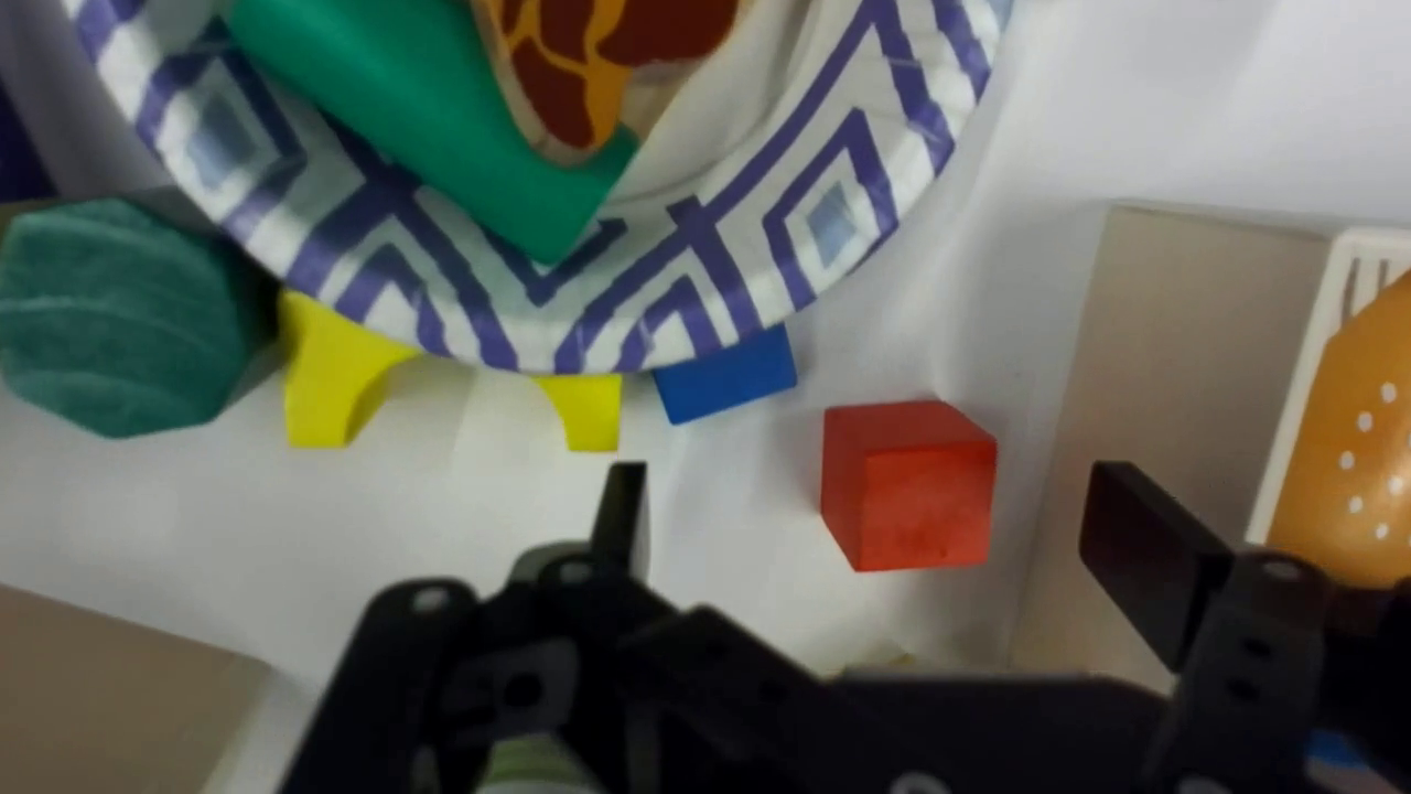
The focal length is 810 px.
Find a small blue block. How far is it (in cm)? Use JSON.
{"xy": [726, 382], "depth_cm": 17.4}
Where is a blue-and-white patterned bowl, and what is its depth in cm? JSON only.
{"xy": [815, 233], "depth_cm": 14.6}
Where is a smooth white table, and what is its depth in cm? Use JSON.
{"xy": [331, 518], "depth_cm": 18.7}
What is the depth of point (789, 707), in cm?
8.2
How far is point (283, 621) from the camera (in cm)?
19.3
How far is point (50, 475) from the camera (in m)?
0.175
